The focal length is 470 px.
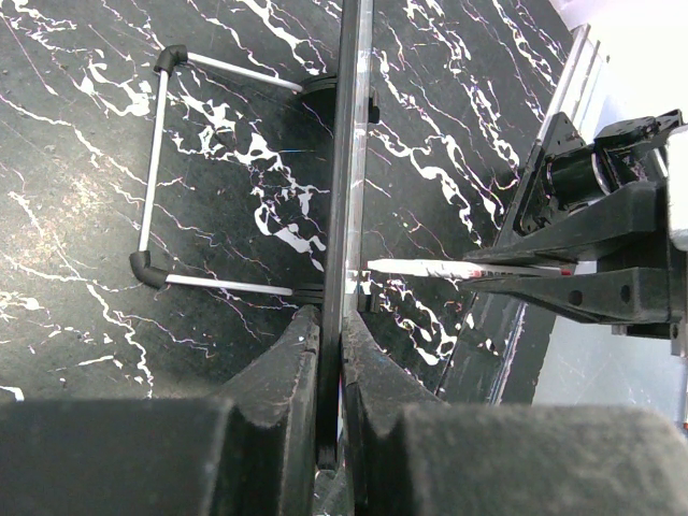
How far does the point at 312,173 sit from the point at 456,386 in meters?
0.224

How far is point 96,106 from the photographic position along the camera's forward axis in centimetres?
27.3

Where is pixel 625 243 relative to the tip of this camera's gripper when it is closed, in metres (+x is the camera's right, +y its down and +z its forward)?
(0.137, -0.026, 0.069)

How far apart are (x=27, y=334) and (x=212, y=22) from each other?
237 millimetres

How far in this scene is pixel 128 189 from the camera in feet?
0.905

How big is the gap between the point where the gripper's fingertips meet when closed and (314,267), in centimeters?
19.6

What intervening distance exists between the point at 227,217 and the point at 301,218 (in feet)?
0.189

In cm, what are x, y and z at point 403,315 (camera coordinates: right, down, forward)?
(4.9, 4.8, 38.8)

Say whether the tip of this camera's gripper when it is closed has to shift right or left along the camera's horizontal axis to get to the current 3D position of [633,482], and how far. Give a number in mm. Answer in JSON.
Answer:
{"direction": "right", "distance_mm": 24}

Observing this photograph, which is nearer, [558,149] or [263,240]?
[263,240]

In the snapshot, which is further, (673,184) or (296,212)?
(296,212)

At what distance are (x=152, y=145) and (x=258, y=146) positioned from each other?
0.074 m

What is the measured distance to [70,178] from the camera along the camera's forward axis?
10.18 inches

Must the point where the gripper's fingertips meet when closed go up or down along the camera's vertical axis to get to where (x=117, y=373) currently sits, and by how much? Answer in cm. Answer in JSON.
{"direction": "down", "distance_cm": 4.6}

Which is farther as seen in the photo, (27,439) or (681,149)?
(681,149)

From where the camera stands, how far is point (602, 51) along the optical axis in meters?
0.684

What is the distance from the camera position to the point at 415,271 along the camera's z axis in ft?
0.938

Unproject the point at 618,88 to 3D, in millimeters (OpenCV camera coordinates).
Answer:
(415, -256, 704)

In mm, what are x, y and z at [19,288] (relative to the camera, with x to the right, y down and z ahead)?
(-169, 16, 237)

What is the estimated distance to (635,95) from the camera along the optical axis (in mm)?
718

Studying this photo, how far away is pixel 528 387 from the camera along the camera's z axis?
468 mm

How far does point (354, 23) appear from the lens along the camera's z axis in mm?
141

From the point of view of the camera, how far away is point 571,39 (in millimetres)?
647

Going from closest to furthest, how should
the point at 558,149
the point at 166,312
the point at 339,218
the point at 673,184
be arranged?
1. the point at 339,218
2. the point at 673,184
3. the point at 166,312
4. the point at 558,149

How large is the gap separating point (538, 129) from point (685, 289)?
0.415 metres

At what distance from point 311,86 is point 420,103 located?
0.132 meters

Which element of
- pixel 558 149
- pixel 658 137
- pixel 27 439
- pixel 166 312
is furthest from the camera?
pixel 558 149
